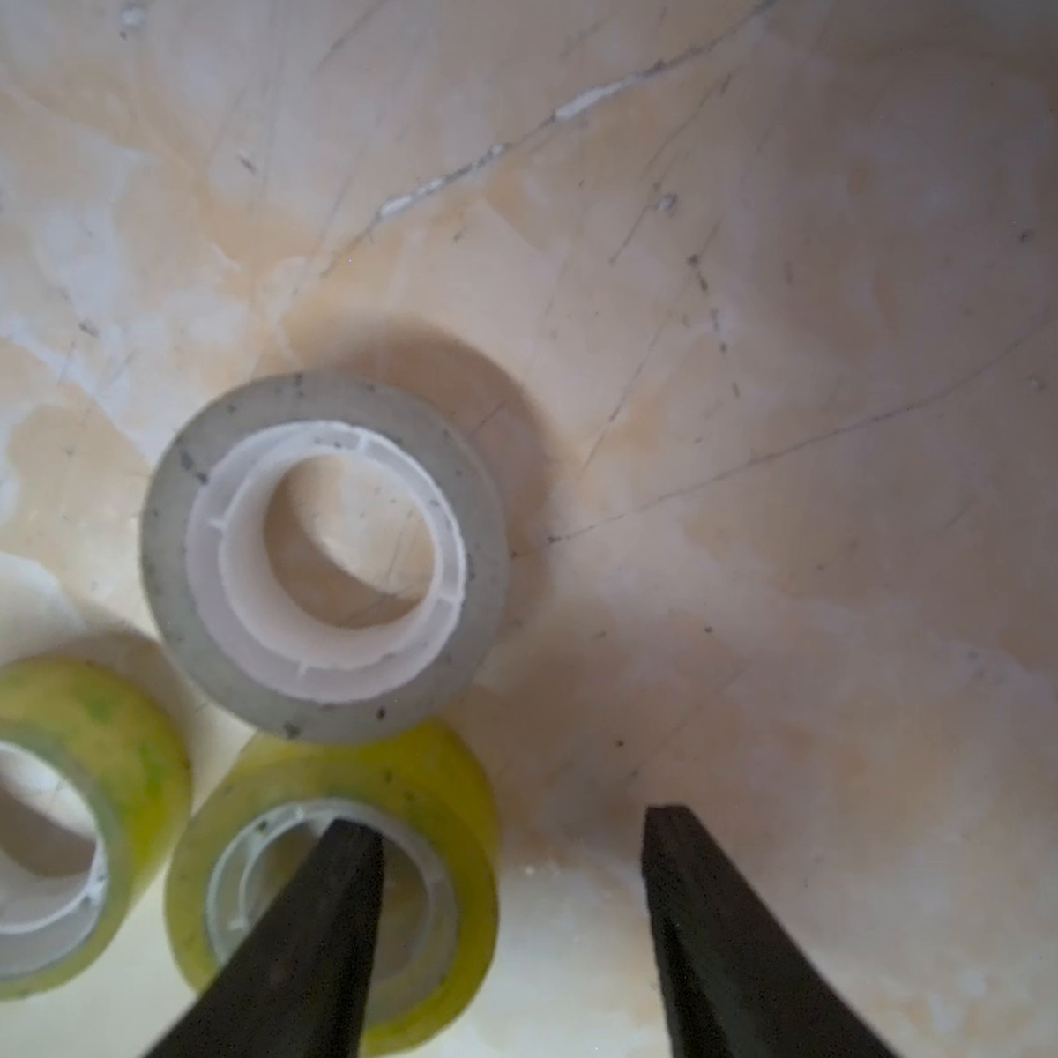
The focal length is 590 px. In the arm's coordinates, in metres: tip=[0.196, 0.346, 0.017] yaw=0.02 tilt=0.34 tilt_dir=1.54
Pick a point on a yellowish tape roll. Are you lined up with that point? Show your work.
Yellowish tape roll: at (3, 817)
Where the gripper would land: (503, 862)
Error right in the image: about -0.086 m
Error up in the image: about 0.002 m
Image right, in the arm's axes = (cos(yaw), sin(yaw)) = (cos(0.02), sin(0.02)) = (1.000, 0.020)
Image up, in the arm's axes = (-sin(yaw), cos(yaw)) = (-0.020, 1.000)
Move = error right * image right + error up * image up = -0.086 * (1.000, 0.020) + 0.002 * (-0.020, 1.000) = (-0.086, 0.000) m
New position = tip + move = (0.196, 0.346) + (-0.086, 0.000) = (0.110, 0.346) m
Length of the move = sqrt((-0.086)^2 + 0.000^2) = 0.086 m
Lined up (within 0.02 m)? 0.086 >= 0.02, so no
